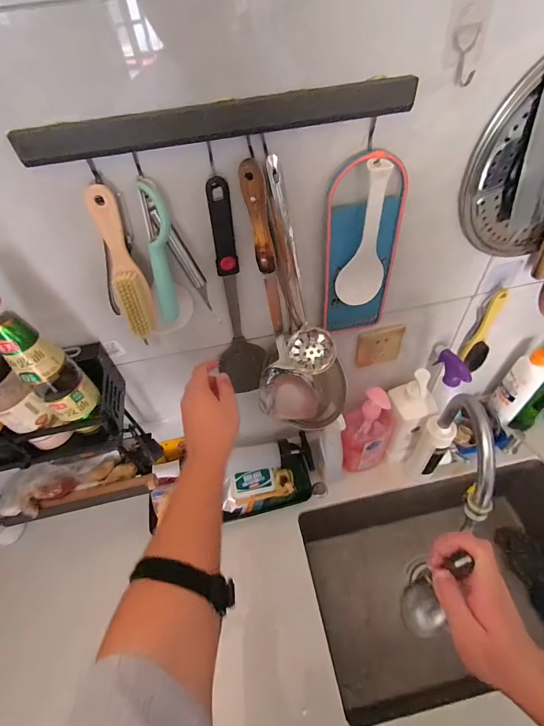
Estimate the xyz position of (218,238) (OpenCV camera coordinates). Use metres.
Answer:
(-0.065, -0.150, 0.429)

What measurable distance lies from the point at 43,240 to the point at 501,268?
2.265 ft

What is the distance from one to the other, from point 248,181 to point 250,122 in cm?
7.1

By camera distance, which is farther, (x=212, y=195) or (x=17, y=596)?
(x=17, y=596)

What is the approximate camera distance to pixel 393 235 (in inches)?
18.80

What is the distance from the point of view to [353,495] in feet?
2.70

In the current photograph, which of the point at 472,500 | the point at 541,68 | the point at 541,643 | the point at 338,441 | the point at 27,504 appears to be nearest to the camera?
the point at 541,68

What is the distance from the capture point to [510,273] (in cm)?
60.4

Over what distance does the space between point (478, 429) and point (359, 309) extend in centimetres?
24.5

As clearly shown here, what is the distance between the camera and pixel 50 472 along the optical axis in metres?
0.59

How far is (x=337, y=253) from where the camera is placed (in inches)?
18.70

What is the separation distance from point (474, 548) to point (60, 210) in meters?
0.65

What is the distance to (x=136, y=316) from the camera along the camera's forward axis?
420 millimetres

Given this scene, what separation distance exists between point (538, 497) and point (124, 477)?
946 millimetres

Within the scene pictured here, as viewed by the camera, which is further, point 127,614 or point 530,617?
point 530,617

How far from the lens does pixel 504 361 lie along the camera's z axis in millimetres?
793

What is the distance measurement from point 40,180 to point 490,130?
1.815 ft

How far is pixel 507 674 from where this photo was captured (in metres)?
0.33

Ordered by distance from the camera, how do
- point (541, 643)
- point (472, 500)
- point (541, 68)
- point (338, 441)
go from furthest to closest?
point (541, 643) → point (338, 441) → point (472, 500) → point (541, 68)

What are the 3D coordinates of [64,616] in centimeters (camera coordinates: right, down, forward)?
(-52.1, 63.5, 88.9)

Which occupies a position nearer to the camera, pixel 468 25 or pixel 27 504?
pixel 468 25

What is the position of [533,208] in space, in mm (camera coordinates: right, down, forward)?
(356, -211, 483)

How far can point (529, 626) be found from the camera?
83.4 cm
